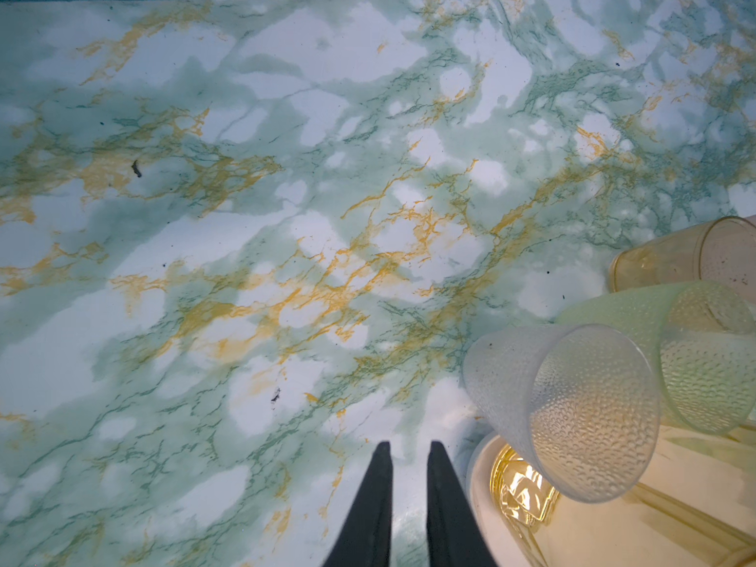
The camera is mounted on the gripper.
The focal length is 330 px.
### I need the approach-axis distance from the fingertips to the dimpled pale green tumbler at column 697, row 305. I need it in millimetres.
95 mm

### By how much, and which way, is the dimpled pale green tumbler at column 697, row 305 off to the side of the gripper? I need it in millimetres.
166 mm to the right

